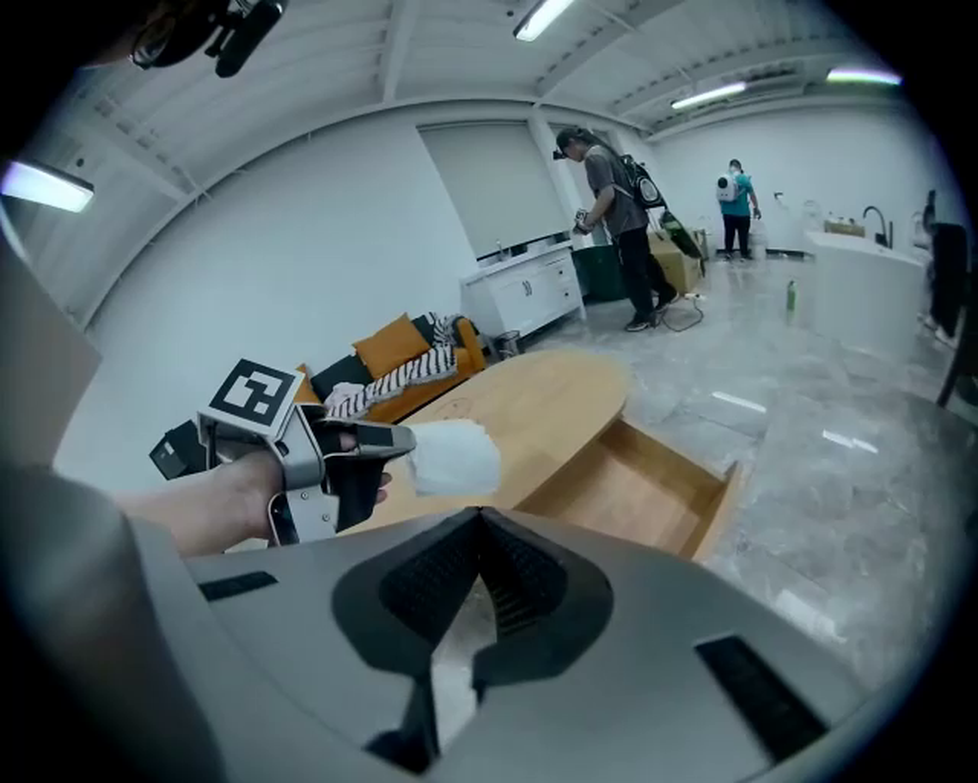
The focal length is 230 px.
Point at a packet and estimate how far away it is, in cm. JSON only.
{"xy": [454, 454], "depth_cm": 24.3}
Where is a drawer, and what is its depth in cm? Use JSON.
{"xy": [633, 491], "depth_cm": 37.2}
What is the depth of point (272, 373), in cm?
14.5
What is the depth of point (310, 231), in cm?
137.3
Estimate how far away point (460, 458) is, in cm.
24.2
